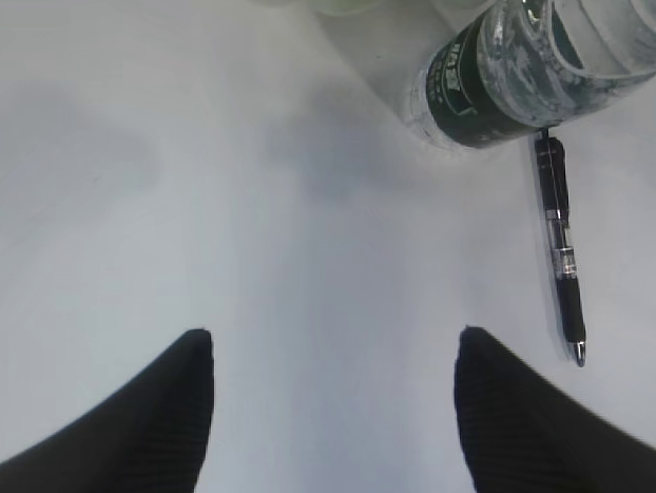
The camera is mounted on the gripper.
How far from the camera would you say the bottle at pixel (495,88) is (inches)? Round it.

Estimated at 8 in.

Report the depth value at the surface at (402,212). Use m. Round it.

I'd estimate 0.29 m.

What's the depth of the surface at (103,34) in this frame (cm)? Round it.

Depth: 26 cm.

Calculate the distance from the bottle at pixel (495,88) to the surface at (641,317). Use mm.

Roughly 206 mm in a straight line.

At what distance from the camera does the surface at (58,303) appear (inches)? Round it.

Somewhere near 10 in.

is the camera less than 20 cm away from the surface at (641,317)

No

